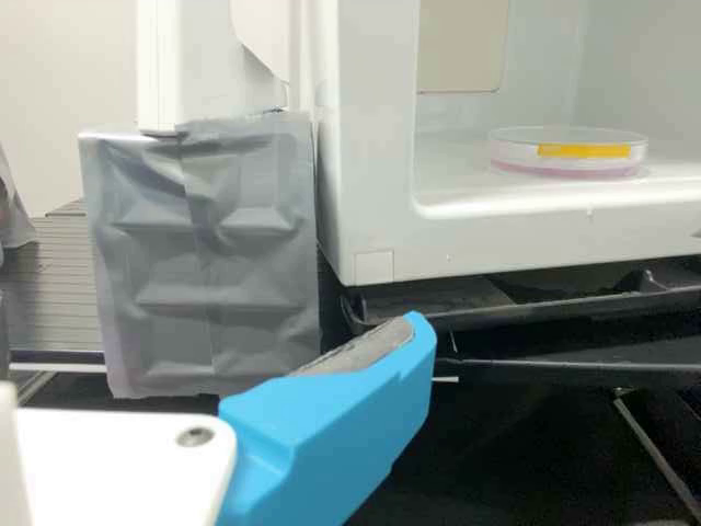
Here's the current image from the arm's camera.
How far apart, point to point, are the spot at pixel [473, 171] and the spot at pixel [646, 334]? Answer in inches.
5.2
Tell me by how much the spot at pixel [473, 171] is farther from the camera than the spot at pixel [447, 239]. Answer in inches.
3.0
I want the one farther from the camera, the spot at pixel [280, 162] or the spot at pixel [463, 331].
spot at pixel [463, 331]
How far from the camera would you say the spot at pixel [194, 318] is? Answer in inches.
8.9
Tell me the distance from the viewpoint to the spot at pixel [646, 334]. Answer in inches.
9.3
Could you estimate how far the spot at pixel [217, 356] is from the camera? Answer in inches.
9.2
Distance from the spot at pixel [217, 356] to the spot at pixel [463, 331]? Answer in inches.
4.6
